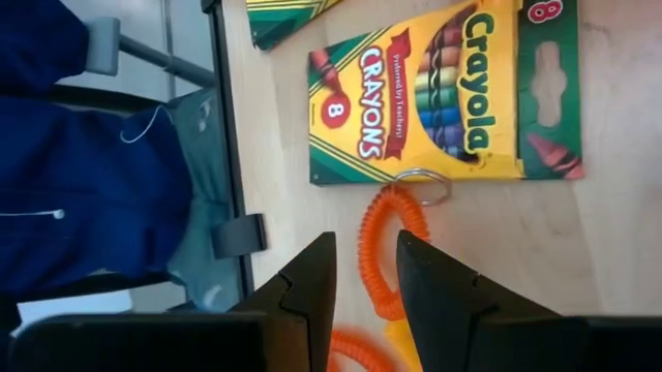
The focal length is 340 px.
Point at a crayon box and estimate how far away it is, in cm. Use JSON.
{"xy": [432, 99], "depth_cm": 13.4}
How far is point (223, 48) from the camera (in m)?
0.247
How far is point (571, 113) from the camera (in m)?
0.113
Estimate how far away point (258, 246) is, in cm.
21.4
